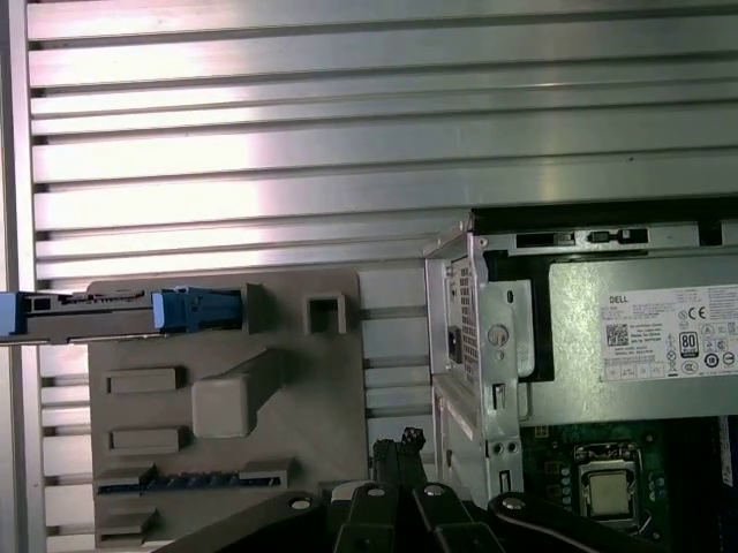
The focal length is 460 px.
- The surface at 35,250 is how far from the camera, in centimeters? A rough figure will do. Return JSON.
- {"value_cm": 37}
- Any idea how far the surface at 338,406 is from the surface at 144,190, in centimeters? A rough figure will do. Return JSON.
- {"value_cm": 24}
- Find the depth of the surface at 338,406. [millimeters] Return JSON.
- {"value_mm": 361}
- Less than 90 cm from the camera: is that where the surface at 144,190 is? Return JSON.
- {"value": true}
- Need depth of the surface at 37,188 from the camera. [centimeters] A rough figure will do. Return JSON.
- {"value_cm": 37}
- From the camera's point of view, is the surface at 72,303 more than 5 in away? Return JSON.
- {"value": true}
